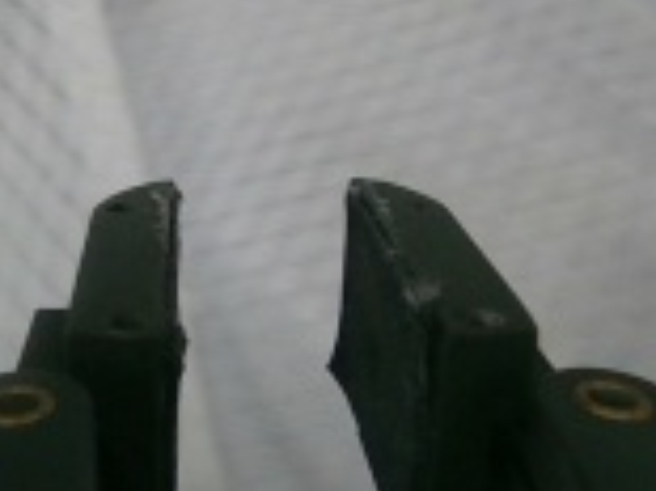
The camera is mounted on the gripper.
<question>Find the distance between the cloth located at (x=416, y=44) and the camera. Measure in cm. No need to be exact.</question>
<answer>Around 18cm.</answer>
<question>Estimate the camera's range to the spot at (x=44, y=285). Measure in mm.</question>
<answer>Around 170mm.</answer>
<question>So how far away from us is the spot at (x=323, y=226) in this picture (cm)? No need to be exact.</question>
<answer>Around 17cm.</answer>
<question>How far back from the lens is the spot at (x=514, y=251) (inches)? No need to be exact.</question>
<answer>Around 6in.</answer>
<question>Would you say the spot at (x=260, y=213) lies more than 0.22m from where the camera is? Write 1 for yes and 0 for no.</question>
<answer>0</answer>
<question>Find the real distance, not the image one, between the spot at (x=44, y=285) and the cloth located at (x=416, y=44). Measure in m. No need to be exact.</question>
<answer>Around 0.09m.</answer>
